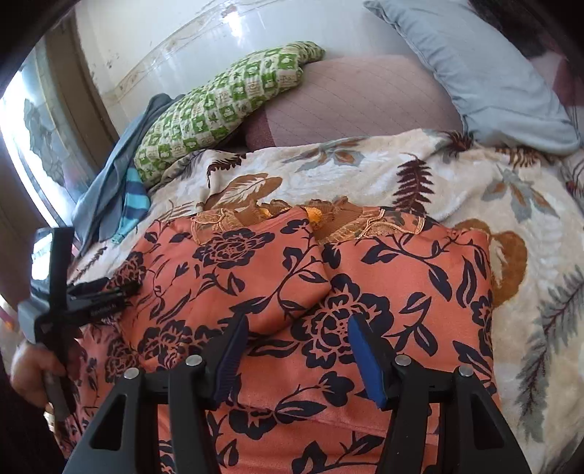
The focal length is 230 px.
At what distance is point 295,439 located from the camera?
0.11 metres

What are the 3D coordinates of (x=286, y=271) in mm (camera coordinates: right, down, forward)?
(-8, 12, 184)

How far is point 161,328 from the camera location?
6.89 inches

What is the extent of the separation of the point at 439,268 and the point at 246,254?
0.557 feet

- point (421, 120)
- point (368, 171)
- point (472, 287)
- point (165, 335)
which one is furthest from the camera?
point (421, 120)

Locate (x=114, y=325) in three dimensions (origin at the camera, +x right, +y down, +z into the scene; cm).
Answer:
(-23.4, 8.8, 20.8)

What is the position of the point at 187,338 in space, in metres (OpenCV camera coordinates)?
(-0.089, 0.067, 0.160)

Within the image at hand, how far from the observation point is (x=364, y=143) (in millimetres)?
356

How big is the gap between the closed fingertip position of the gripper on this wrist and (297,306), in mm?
34

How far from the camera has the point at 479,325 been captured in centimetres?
10.9

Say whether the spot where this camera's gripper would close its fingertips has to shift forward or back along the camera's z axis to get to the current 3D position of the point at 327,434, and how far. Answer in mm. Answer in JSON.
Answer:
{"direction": "back", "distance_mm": 19}

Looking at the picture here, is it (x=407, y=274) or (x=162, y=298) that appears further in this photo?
(x=162, y=298)

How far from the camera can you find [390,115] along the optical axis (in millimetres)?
376

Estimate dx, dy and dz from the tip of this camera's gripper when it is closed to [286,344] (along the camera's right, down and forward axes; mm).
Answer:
(-8, 30, 32)

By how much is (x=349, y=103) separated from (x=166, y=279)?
47.2cm

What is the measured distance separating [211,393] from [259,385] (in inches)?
3.34

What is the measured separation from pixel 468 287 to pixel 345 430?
0.438 feet

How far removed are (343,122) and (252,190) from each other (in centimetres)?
26.0

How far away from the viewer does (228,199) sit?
0.36 metres

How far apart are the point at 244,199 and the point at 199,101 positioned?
32.7 centimetres

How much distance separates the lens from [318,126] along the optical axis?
44.0 centimetres

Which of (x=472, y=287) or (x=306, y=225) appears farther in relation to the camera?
(x=306, y=225)

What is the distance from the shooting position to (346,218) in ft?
0.77

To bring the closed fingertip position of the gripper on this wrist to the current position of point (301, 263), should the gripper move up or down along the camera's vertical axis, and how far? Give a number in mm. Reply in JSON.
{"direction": "up", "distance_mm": 32}

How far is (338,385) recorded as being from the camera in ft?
0.42

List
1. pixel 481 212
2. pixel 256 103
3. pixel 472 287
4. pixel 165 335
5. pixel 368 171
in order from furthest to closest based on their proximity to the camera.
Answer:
pixel 256 103, pixel 368 171, pixel 481 212, pixel 165 335, pixel 472 287

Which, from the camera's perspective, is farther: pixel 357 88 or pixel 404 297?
pixel 357 88
